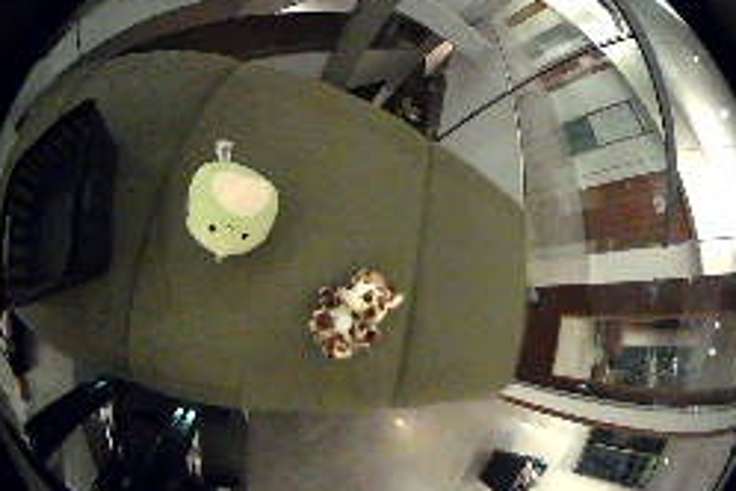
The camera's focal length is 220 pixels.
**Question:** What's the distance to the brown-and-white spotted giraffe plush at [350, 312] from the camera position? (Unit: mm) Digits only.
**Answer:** 370

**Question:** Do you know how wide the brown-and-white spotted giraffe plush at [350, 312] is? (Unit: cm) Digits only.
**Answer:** 15.2

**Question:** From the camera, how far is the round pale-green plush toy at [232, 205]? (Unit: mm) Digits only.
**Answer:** 239

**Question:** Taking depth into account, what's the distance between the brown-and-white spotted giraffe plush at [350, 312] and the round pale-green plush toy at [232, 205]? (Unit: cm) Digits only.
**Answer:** 24.1

